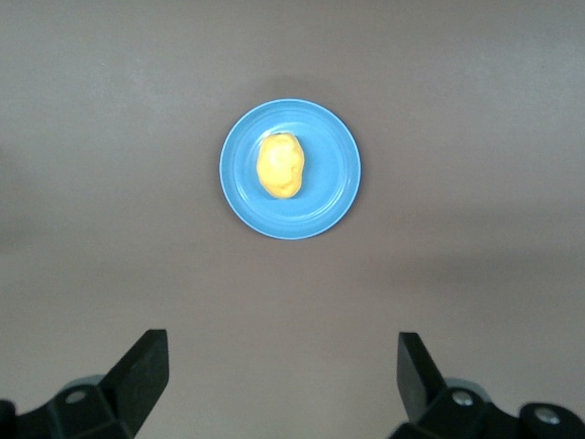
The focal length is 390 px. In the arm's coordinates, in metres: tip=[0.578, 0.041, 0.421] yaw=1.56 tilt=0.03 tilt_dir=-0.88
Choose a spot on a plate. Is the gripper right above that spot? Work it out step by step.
Plate: pixel (324, 198)
Going straight down, the gripper lands at: (308, 200)
Gap right in the picture ≈ 0.024 m
Gap up in the picture ≈ 0.003 m
Picture right, in the arm's axes = (cos(yaw), sin(yaw)) = (cos(1.56), sin(1.56)) = (0.011, 1.000)
Picture up, in the arm's axes = (-sin(yaw), cos(yaw)) = (-1.000, 0.011)
Move = gap right · picture right + gap up · picture up = 0.024 · (0.011, 1.000) + 0.003 · (-1.000, 0.011) = (-0.003, 0.024) m
Target = tip + move = (0.578, 0.041) + (-0.003, 0.024) = (0.575, 0.065) m
Distance to move = √((-0.003)² + 0.024²) = 0.024 m
Lined up (within 0.02 m)? 0.024 ≥ 0.02, so no
